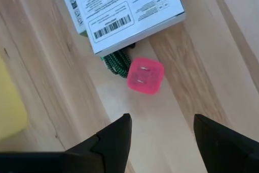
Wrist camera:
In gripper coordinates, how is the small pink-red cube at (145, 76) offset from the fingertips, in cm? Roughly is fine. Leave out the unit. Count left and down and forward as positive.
1, -1, 6
